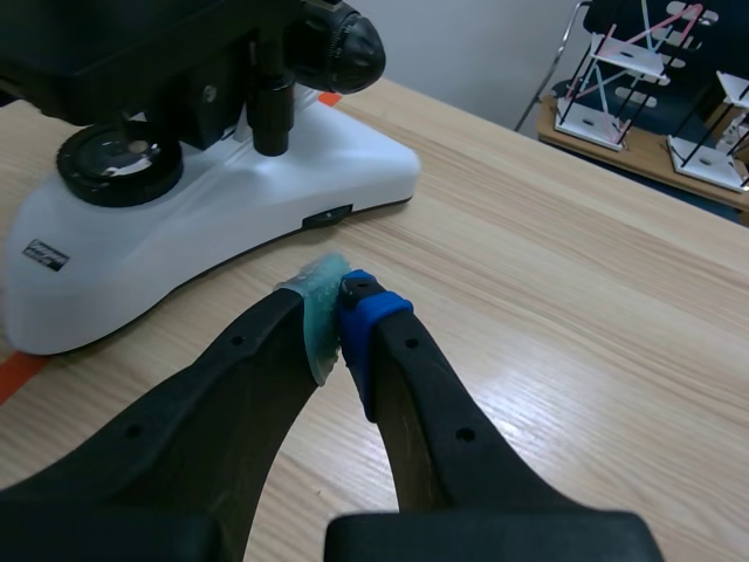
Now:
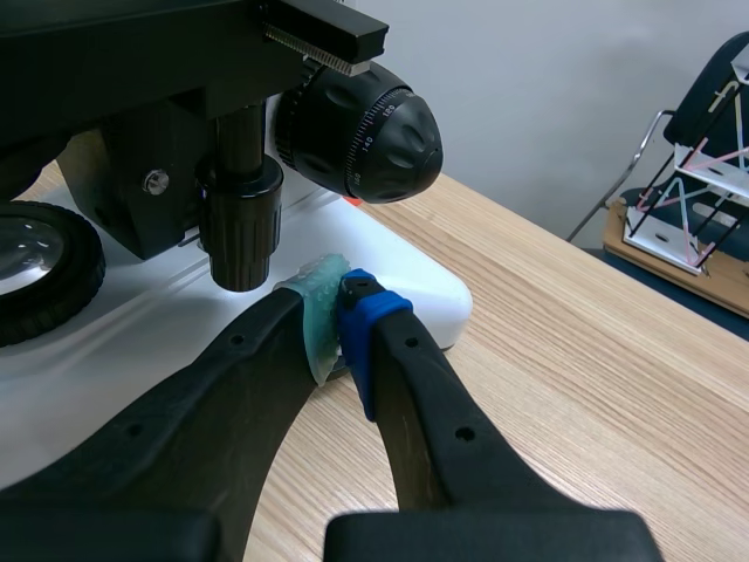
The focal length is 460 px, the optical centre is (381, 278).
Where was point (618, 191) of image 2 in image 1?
[548, 85]
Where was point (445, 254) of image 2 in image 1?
[399, 141]
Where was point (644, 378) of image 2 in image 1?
[551, 208]
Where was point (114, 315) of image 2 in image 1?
[194, 185]
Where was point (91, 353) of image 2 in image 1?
[189, 208]
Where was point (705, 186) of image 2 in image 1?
[621, 70]
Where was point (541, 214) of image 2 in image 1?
[482, 117]
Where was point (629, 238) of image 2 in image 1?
[559, 125]
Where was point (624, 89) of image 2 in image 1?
out of view
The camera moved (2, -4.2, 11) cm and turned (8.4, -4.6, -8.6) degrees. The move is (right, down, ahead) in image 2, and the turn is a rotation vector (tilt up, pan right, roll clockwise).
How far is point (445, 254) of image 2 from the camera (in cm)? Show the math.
Match in image 1: (399, 141)
Lens distortion: small
Without the rotation = (399, 141) rotated by (-8.4, 4.6, 8.6) degrees = (450, 218)
Parallax in y = 218 - 254 = -36 px
Pixels from centre = 218 - 278 = -60 px
Depth = (focal length * move down - pixels from centre * move ahead) / parallax = (460 * (-4.2) - (-60) * 11) / (-36) = (-1932 - (-660)) / (-36) = -1272 / (-36) = 35.3 cm
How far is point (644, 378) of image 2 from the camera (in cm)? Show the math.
Match in image 1: (551, 208)
Lens distortion: small
Without the rotation = (551, 208) rotated by (-8.4, 4.6, 8.6) degrees = (597, 304)
Parallax in y = 304 - 378 = -74 px
Pixels from centre = 304 - 278 = 26 px
Depth = (focal length * move down - pixels from centre * move ahead) / parallax = (460 * (-4.2) - 26 * 11) / (-74) = (-1932 - 286) / (-74) = -2218 / (-74) = 30.0 cm
